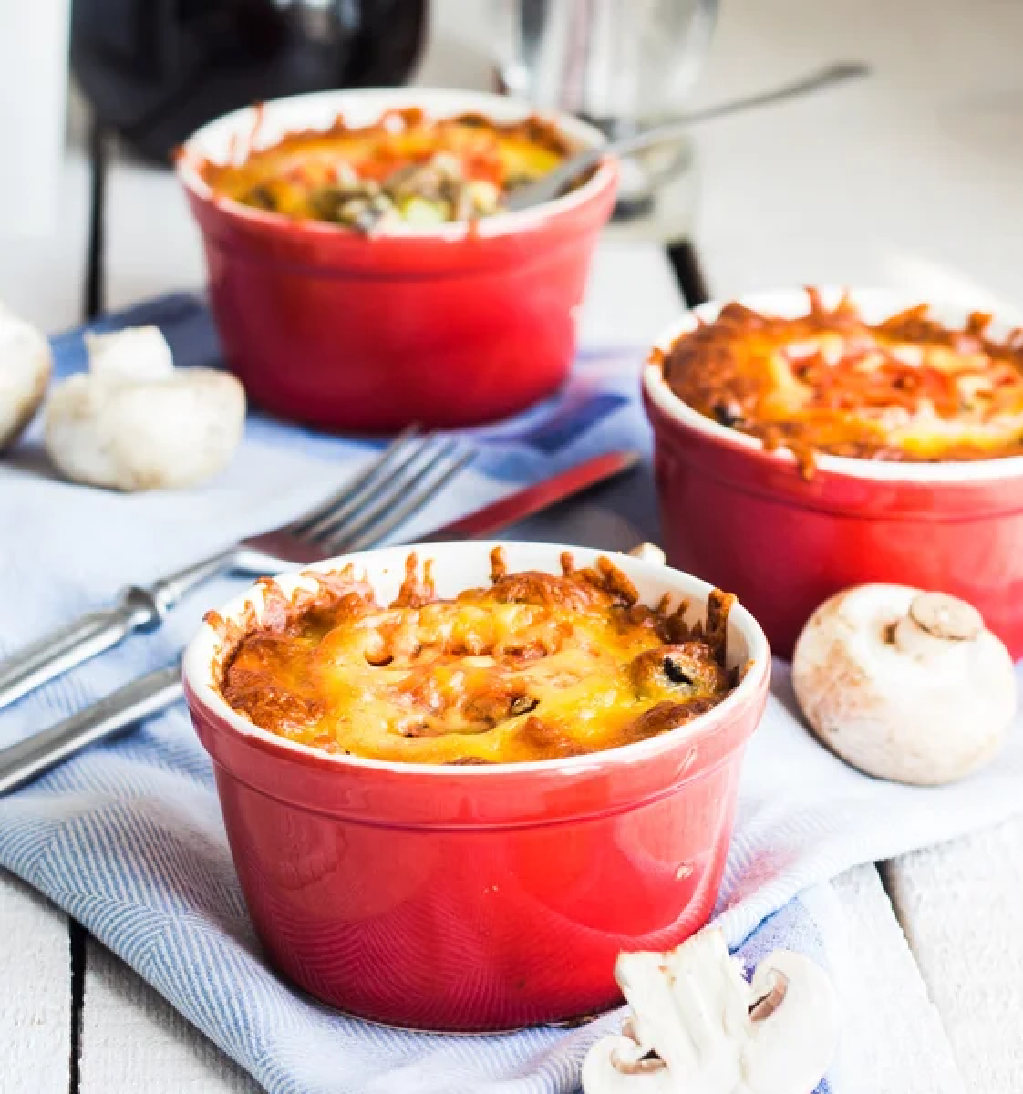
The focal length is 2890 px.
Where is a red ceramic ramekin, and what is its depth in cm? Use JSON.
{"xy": [480, 837], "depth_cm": 48.2}
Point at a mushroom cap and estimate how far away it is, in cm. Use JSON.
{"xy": [905, 682], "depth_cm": 57.6}
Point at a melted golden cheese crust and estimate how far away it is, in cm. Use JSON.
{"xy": [478, 670], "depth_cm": 52.2}
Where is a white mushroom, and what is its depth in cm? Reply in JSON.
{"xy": [717, 1025], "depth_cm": 46.4}
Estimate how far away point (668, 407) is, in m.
0.633
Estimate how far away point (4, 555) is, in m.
0.650
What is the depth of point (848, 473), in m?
0.603
